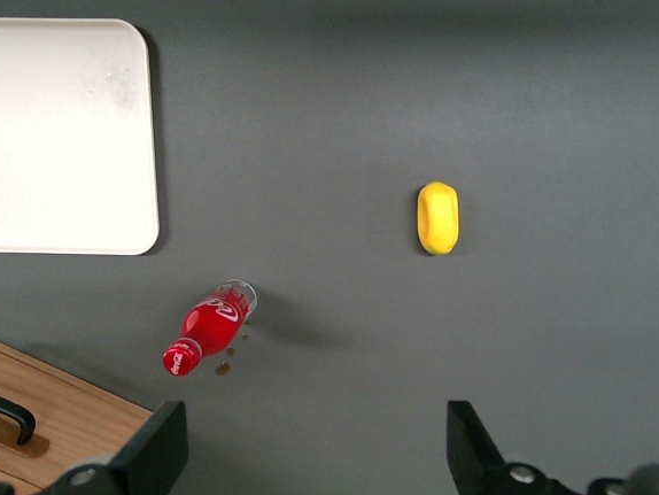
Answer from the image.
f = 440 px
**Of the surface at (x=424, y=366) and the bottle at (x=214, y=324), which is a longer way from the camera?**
surface at (x=424, y=366)

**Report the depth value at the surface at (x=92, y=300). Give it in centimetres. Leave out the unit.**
56.6

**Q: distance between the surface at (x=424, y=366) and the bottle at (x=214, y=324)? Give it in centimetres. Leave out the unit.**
27.8

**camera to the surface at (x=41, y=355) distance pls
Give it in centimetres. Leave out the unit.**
58.2

